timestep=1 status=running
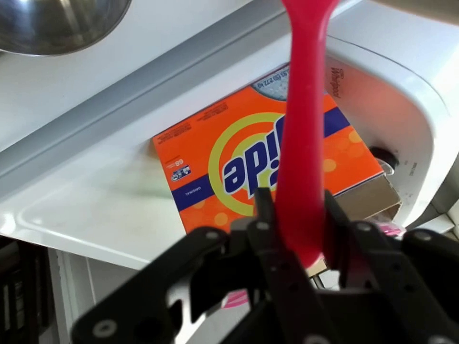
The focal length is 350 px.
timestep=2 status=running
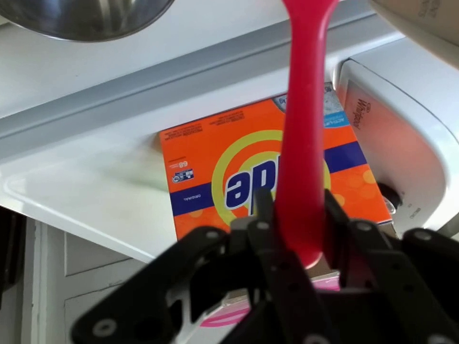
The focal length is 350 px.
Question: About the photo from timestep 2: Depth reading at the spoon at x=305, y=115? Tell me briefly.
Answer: Measured from the camera, the spoon at x=305, y=115 is 0.152m away.

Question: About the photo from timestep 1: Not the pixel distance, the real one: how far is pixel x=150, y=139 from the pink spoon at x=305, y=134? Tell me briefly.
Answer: The direct distance between pixel x=150, y=139 and the pink spoon at x=305, y=134 works out to 0.351m.

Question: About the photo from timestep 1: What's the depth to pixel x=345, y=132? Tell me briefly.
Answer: From where the picture was taken, pixel x=345, y=132 is about 0.393m away.

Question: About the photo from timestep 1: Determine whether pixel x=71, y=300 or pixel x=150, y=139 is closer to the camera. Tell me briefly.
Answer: For pixel x=71, y=300 versus pixel x=150, y=139, closer to the camera is pixel x=150, y=139.

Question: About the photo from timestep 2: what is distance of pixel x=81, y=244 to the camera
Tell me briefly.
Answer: Pixel x=81, y=244 appears at a camera distance of 1.493m.

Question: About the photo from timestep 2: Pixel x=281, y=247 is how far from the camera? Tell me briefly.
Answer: Pixel x=281, y=247 has a depth from the camera of 0.112m.

